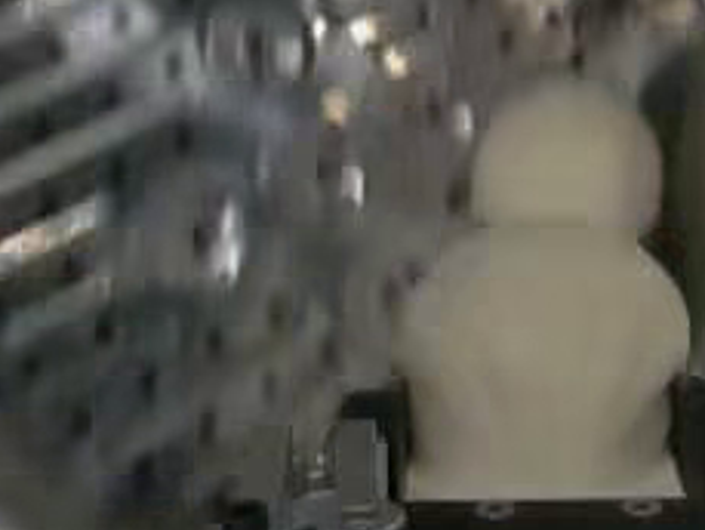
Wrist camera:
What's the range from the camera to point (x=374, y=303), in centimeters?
~38.3 centimeters
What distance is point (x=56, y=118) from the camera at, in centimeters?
~36.3 centimeters
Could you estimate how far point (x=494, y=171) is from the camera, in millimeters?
~382 millimeters
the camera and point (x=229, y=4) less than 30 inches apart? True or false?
True
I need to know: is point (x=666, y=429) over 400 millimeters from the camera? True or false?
False
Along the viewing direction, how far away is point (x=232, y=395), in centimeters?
~37.1 centimeters
